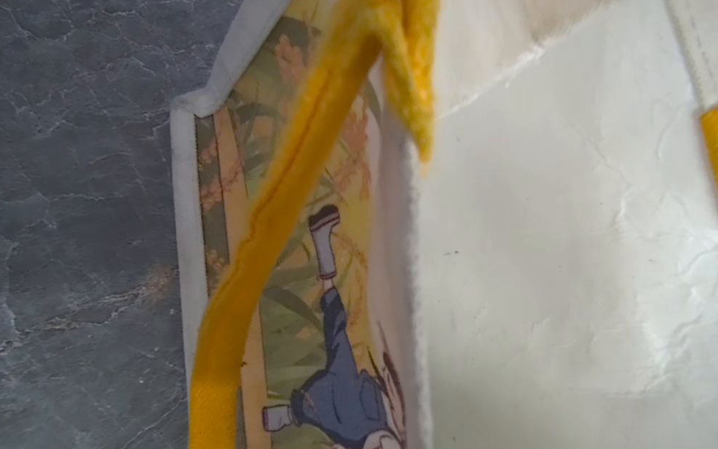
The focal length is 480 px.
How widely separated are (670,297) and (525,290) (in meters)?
0.057

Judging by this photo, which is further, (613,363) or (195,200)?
(195,200)

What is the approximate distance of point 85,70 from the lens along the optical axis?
0.274m

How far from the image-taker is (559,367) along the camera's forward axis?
18.8 centimetres

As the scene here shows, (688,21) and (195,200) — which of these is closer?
(688,21)

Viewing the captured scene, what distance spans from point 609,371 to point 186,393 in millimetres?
202

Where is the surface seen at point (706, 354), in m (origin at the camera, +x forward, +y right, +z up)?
(0.177, 0.138, -0.048)

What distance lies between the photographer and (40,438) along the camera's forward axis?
0.735 ft

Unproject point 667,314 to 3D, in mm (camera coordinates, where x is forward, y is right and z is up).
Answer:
(182, 124, -34)

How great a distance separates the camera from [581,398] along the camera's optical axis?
7.30 inches

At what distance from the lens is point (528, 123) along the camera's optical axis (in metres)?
0.184

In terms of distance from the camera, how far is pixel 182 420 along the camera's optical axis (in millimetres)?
245

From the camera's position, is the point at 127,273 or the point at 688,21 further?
the point at 127,273

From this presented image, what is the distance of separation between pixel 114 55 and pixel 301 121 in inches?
9.06

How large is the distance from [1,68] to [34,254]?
8.7 cm

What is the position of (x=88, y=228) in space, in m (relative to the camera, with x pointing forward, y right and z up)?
(0.254, -0.133, -0.003)

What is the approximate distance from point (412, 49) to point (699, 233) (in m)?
0.162

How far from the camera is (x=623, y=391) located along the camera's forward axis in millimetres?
183

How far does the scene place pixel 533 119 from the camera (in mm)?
183

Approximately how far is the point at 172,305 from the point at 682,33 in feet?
0.817

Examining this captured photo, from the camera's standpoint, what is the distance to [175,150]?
27.3 cm
